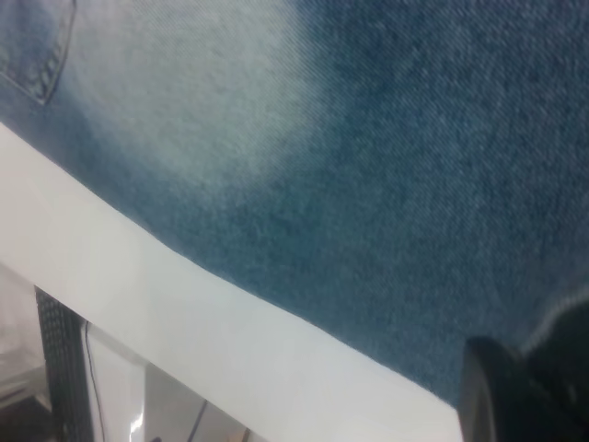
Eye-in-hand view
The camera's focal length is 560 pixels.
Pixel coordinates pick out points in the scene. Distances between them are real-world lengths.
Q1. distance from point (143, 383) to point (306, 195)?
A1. 85.4 centimetres.

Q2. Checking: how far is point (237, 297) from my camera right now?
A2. 22.6 centimetres.

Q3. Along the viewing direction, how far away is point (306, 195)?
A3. 18.5 centimetres.

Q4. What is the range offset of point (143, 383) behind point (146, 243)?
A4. 69.2 centimetres.

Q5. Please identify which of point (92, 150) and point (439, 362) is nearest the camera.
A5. Point (439, 362).

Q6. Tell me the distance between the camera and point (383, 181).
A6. 16.9 centimetres.

